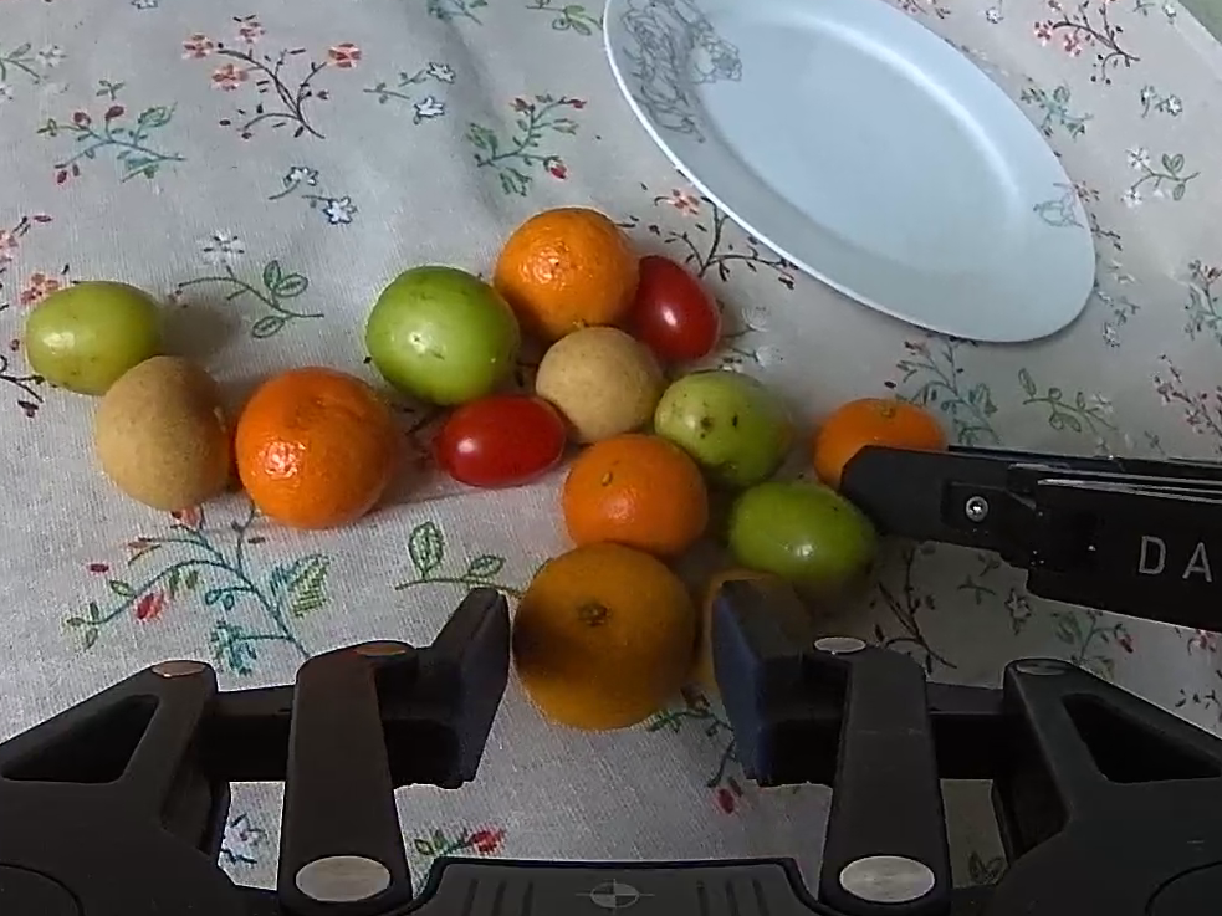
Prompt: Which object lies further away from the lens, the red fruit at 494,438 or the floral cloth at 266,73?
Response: The floral cloth

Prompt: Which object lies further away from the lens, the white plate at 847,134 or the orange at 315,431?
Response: The white plate

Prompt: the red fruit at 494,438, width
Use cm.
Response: 1.9 cm

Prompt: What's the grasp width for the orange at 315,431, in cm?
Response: 3.1 cm

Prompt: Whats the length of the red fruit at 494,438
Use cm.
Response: 2.8 cm

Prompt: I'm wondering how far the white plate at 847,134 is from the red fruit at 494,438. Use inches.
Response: 8.0 in

